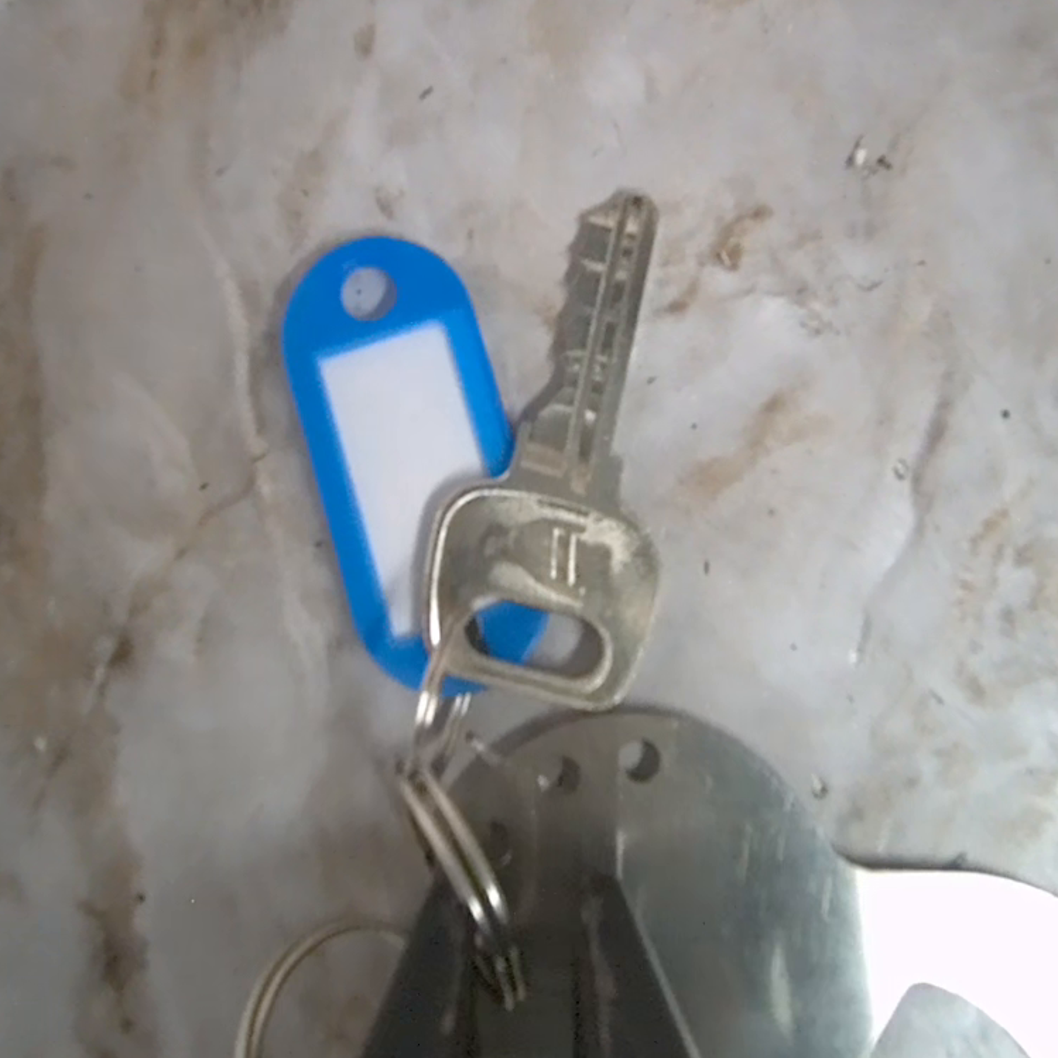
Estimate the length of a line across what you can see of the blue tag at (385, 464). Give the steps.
Physical size ≈ 2.2 cm
Endpoints: (317, 483), (509, 431)
Apparent size = √((509 - 317)² + (483 - 431)²) = 199 px
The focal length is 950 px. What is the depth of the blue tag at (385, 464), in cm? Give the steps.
Distance from the camera = focal length × physical size / apparent size = 950 × 2.2 / 199 = 10.5 cm
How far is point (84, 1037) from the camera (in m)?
0.104
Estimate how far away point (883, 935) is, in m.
0.097
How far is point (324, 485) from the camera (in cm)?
10.5
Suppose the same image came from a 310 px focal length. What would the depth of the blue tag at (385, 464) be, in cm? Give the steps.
Distance from the camera = focal length × physical size / apparent size = 310 × 2.2 / 199 = 3.4 cm
